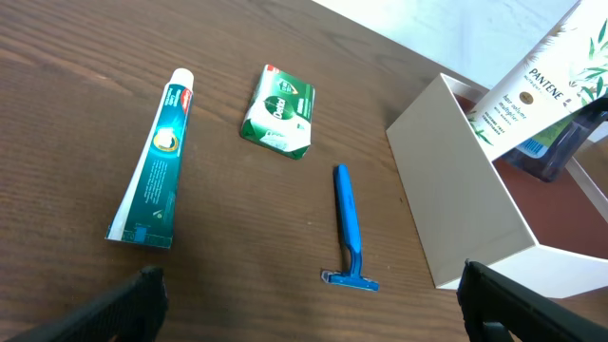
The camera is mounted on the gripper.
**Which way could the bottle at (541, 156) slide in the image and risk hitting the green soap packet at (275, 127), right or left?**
left

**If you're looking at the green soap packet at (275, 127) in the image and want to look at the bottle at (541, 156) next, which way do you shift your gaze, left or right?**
right

